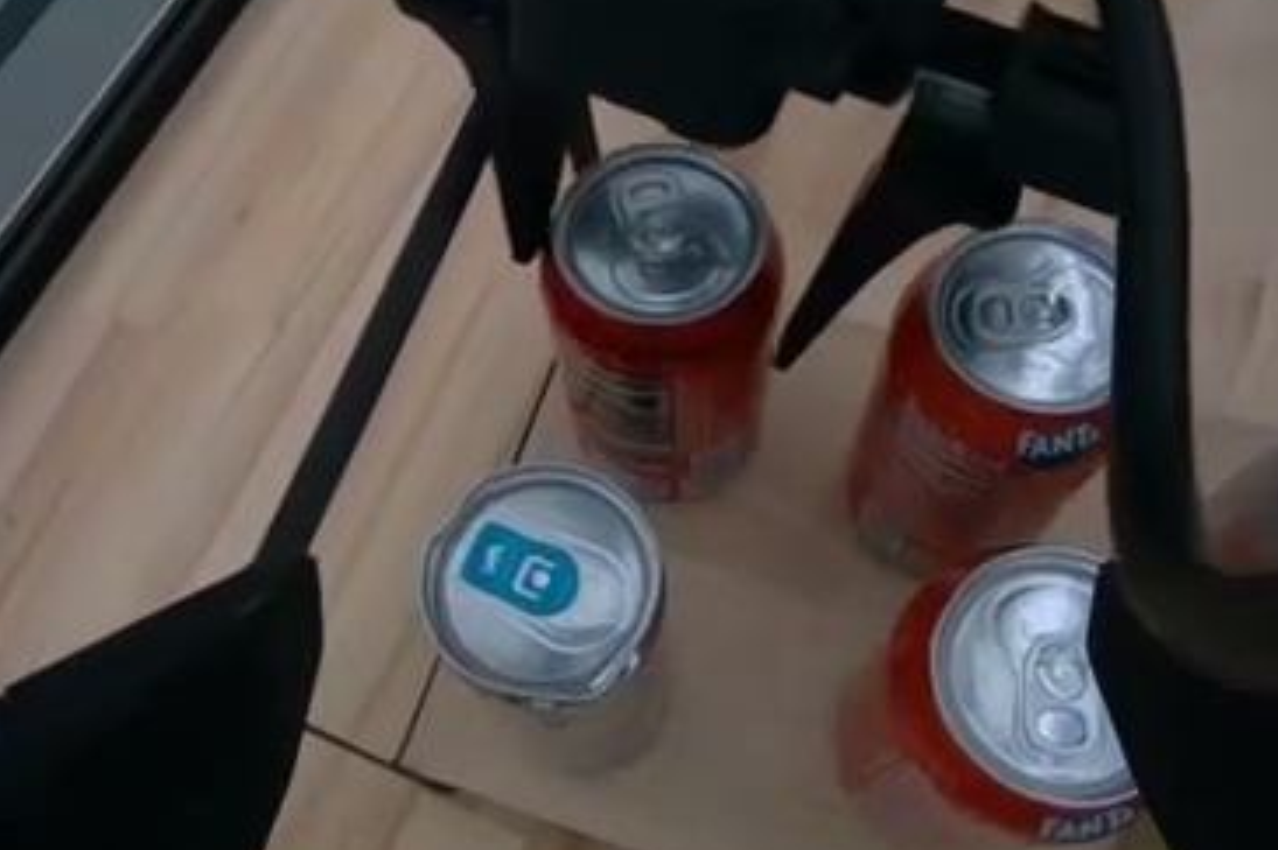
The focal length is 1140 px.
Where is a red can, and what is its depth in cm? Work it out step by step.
Position in the image: (663, 264)
Opposite edges: (554, 323), (772, 323)
Size in the image = 772 − 554 = 218 px
True size ≈ 5.6 cm
Distance from the camera = focal length × true size / size in the image = 1140 × 5.6 / 218 = 29.3 cm
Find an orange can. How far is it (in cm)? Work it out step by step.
Position in the image: (975, 725)
Opposite edges: (953, 578), (995, 829)
Size in the image = √((995 − 953)² + (829 − 578)²) = 254 px
True size ≈ 5.3 cm
Distance from the camera = focal length × true size / size in the image = 1140 × 5.3 / 254 = 23.8 cm
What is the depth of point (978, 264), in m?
0.28
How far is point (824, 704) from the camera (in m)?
0.36
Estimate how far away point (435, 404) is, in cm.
46.0
